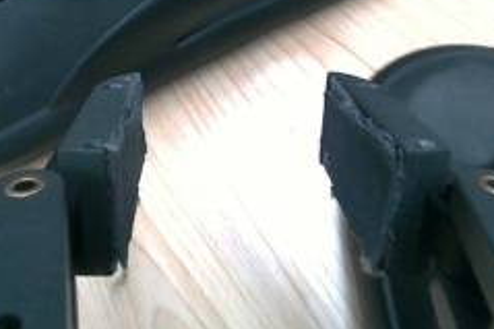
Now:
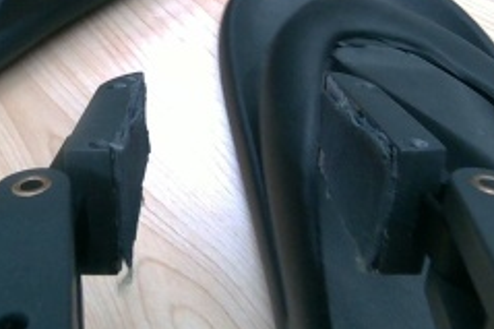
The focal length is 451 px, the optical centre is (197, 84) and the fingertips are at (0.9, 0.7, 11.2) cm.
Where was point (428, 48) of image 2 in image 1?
out of view
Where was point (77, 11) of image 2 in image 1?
[168, 74]
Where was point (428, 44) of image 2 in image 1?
out of view
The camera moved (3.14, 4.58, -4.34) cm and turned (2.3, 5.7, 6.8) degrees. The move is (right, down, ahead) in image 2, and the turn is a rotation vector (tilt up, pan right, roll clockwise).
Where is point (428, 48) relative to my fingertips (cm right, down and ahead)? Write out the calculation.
Match in image 1: out of view, so can't triangulate
Estimated depth ≈ 16.2 cm
Right of the camera = (x - centre x) × depth / focal length = (428 - 197) × 16.2 / 451 = 8.3 cm
Down from the camera = (y - centre y) × depth / focal length = (48 - 84) × 16.2 / 451 = -1.3 cm
From the fingertips = (right, down, depth) - fingertips = (8.3, -1.3, 16.2) - (0.9, 0.7, 11.2) = (7.4, -2.0, 5.0) cm
Would closing now pinch that exact spot? no
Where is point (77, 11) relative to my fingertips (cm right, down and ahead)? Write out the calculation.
Match in image 1: (168, 74)
Lens distortion: small
Corrected for the turn = (168, 74) rotated by (-2.3, -5.7, -6.8) degrees = (123, 98)
Shift in y = 98 - 11 = 87 px
Pixels from centre = 98 - 84 = 14 px
Depth = (focal length × move down - pixels from centre × move ahead) / shift = (451 × 4.58 - 14 × (-4.34)) / 87 = (2065.58 - (-60.76)) / 87 = 2126.34 / 87 = 24.4 cm
Right of the camera = (x - centre x) × depth / focal length = (77 - 197) × 24.4 / 451 = -6.5 cm
Down from the camera = (y - centre y) × depth / focal length = (11 - 84) × 24.4 / 451 = -3.9 cm
From the fingertips = (right, down, depth) - fingertips = (-6.5, -3.9, 24.4) - (0.9, 0.7, 11.2) = (-7.4, -4.6, 13.2) cm
Would closing now pinch that exact spot? no
